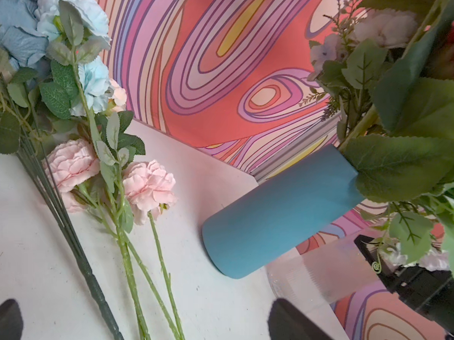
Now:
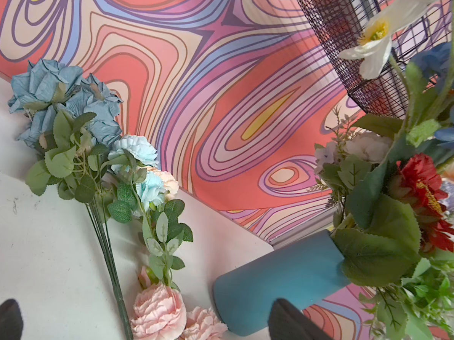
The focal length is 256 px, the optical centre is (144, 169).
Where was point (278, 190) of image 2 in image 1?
[259, 115]
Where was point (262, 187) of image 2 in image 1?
[242, 113]
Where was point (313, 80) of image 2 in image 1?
out of view
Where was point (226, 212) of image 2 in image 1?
[204, 148]
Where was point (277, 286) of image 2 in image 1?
[276, 219]
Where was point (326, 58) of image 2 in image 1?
out of view
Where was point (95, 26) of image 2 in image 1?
out of view
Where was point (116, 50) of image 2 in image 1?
out of view
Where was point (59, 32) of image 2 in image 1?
out of view
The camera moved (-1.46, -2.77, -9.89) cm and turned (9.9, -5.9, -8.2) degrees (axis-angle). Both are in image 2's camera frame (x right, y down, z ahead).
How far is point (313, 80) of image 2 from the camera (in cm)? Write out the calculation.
Same point in image 1: out of view, so can't triangulate
Depth by eye ~ 52.6 cm
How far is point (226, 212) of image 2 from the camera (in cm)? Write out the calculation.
Same point in image 1: (204, 148)
Lens distortion: small
Corrected for the turn = (204, 148) rotated by (-9.9, 5.9, 8.2) degrees = (232, 203)
Disparity in y = 203 - 212 = -9 px, too small to triangulate
Depth by eye ~ 77.2 cm
